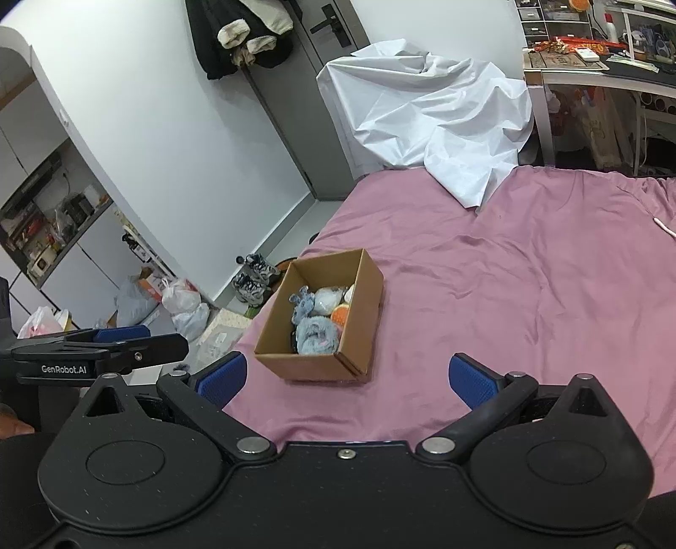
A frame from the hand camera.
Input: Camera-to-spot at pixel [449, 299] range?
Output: 482 mm
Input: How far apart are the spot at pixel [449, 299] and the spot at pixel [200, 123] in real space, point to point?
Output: 1465 mm
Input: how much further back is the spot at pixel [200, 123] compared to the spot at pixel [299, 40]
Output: 190 mm
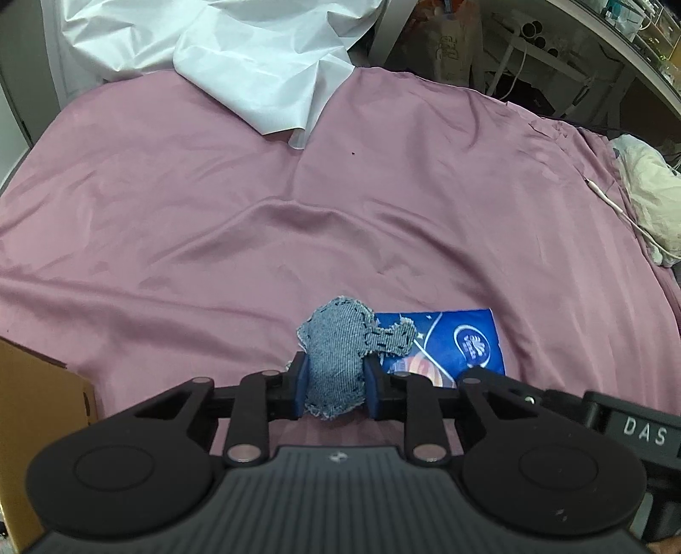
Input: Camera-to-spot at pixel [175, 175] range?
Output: 229 mm
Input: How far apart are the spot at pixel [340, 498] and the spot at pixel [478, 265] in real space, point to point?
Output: 189 mm
